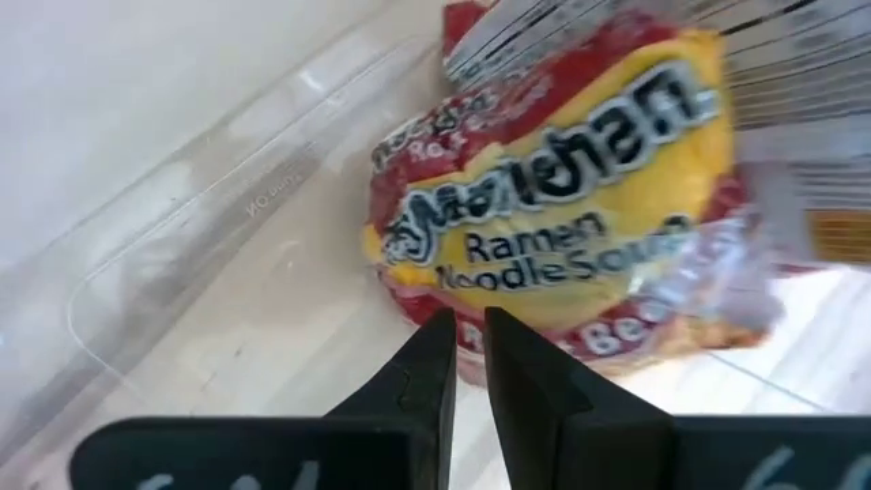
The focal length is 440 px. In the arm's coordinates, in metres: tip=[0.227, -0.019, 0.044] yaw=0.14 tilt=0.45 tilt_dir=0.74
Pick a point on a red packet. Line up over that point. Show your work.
Red packet: pixel (570, 204)
Spot straight below the gripper: (452, 309)
Error right in the image ≈ 0.017 m
Error up in the image ≈ 0.029 m
Image right, in the arm's axes = (cos(yaw), sin(yaw)) = (cos(0.14), sin(0.14)) = (0.990, 0.140)
Image up, in the arm's axes = (-sin(yaw), cos(yaw)) = (-0.140, 0.990)
Move = error right · image right + error up · image up = 0.017 · (0.990, 0.140) + 0.029 · (-0.140, 0.990) = (0.013, 0.031) m
Goal = tip + move = (0.227, -0.019) + (0.013, 0.031) = (0.240, 0.012) m
Length of the move = √(0.013² + 0.031²) = 0.034 m
Already lined up (within 0.02 m)? 0.034 ≥ 0.02, so no
